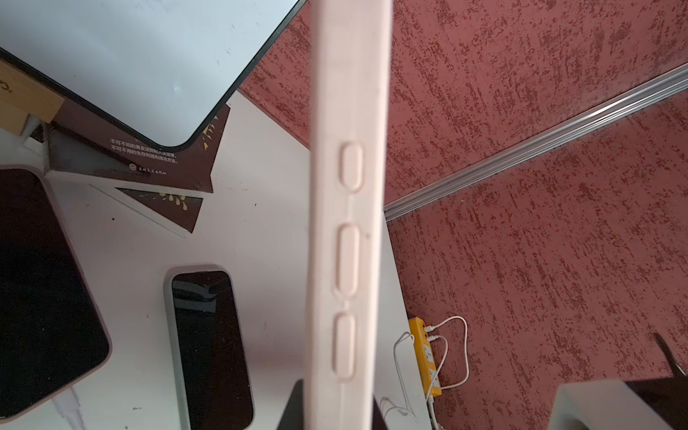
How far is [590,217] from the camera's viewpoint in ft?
2.352

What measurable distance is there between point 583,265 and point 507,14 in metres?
0.495

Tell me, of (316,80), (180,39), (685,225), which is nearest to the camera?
(316,80)

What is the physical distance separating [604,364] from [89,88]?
86.0cm

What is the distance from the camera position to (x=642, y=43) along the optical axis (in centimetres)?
61.9

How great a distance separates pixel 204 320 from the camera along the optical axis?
316 millimetres

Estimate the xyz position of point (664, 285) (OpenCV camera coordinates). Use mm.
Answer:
(588, 121, 621)

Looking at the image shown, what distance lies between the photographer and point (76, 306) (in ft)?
0.747

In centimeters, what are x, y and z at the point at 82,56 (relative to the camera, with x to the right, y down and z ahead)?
(-19.1, -10.8, 22.6)

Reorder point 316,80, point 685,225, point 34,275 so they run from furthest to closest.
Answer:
point 685,225, point 34,275, point 316,80

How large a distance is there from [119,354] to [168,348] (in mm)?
41

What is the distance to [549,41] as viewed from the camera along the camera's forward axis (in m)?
0.580

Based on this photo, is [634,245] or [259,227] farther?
[634,245]

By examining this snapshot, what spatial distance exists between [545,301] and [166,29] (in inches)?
31.32

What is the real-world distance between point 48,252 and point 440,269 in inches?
31.06

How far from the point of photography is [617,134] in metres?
0.740

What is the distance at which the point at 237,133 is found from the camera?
477mm

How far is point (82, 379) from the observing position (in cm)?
22.4

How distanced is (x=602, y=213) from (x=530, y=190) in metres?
0.145

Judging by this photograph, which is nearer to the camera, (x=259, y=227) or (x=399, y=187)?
(x=259, y=227)

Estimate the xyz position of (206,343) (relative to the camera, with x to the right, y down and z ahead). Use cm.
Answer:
(-13.3, 11.6, 30.9)

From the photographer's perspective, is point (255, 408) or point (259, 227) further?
point (259, 227)

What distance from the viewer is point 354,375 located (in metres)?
0.055
